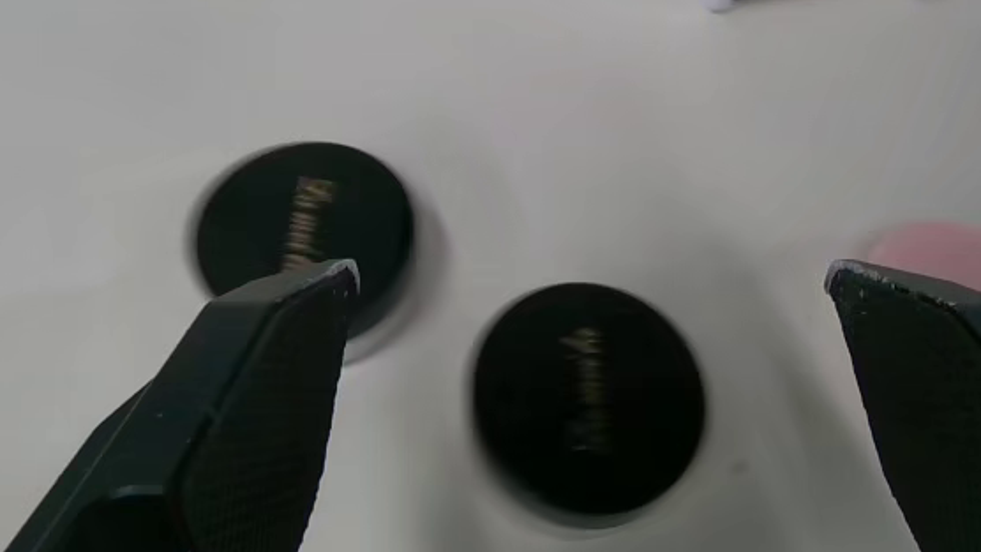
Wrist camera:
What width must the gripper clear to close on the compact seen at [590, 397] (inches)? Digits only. 1.9
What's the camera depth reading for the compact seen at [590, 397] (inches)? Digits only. 5.7
